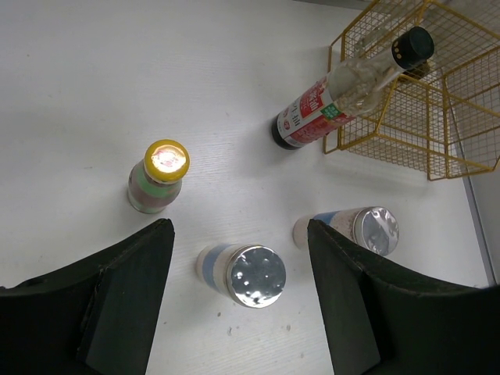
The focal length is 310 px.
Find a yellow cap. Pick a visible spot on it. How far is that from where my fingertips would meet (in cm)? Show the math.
Where the fingertips would meet: at (240, 225), depth ≈ 14.9 cm
Yellow cap: at (166, 158), depth ≈ 22.7 cm
Ahead = object depth - fingertip depth = 22.7 - 14.9 = 7.8 cm
Right of the fingertips ≈ -5.8 cm
Down from the fingertips ≈ -4.1 cm
Total distance = √(ahead² + right² + down²) = √(7.8² + (-5.8)² + (-4.1)²) = 10.5 cm
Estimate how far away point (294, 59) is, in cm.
52.3
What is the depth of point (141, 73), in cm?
41.8
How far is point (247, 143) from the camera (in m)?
0.46
